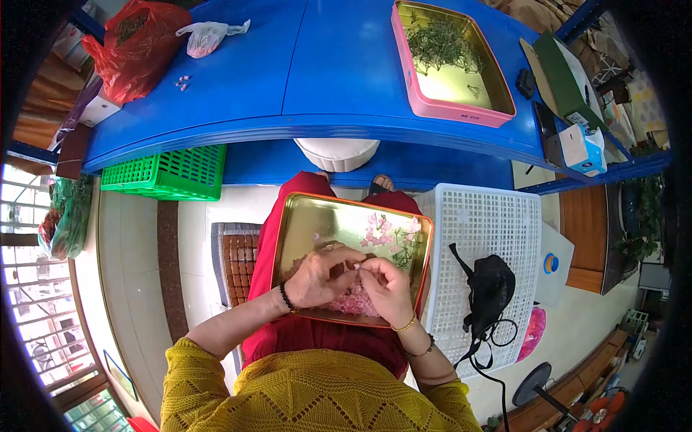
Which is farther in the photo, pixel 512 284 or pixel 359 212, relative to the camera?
pixel 512 284

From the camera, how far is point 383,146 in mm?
819

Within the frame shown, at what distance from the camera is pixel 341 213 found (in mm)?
383

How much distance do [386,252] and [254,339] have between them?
308 millimetres

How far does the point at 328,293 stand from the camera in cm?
28.3

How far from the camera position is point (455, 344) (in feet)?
1.777

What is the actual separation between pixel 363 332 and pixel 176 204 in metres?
1.167

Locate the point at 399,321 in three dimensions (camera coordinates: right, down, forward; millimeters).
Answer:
(85, 151, 288)

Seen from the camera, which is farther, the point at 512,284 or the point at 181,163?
the point at 181,163

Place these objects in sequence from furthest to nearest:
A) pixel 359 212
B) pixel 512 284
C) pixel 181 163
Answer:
pixel 181 163
pixel 512 284
pixel 359 212

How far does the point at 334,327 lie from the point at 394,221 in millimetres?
213

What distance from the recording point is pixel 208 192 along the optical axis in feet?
2.588

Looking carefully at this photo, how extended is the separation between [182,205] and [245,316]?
1.047 m

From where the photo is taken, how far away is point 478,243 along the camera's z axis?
55.3cm

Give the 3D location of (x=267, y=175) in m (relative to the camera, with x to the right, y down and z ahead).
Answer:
(-0.318, -0.181, 0.922)

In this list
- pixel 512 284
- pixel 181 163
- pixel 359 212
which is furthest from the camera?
pixel 181 163

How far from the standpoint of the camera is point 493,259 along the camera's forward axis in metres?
0.487

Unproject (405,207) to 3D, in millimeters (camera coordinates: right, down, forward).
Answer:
(141, -22, 471)

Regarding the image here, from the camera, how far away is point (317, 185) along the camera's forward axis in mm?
438

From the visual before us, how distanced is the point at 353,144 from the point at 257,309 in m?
0.518

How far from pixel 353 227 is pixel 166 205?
3.799ft

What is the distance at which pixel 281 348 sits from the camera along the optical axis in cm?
30.2
